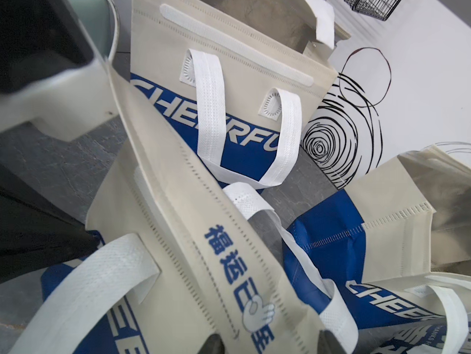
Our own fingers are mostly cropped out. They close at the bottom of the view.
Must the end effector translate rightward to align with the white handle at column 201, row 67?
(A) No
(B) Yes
A
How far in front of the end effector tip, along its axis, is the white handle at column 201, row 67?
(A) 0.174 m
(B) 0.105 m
A
